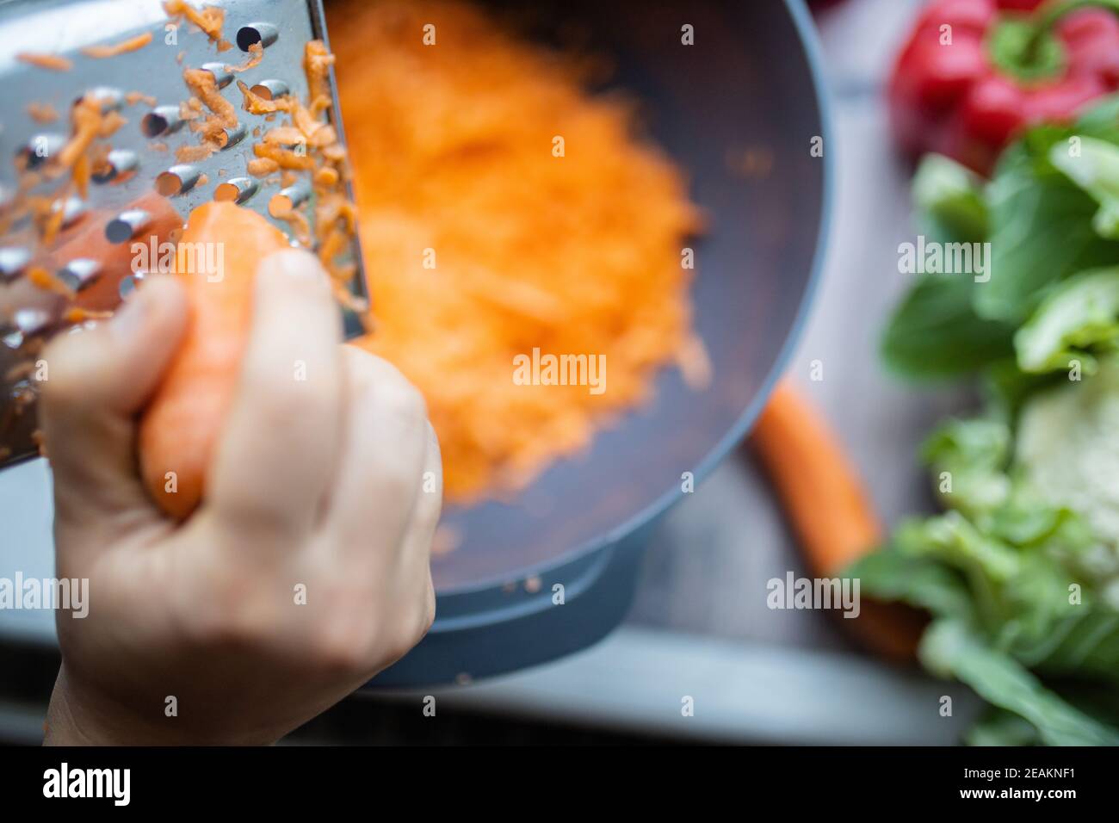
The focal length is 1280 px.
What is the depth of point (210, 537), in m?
0.328
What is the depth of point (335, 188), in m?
0.429
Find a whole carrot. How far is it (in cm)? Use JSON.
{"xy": [202, 350], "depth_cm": 34.7}
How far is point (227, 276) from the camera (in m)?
0.363
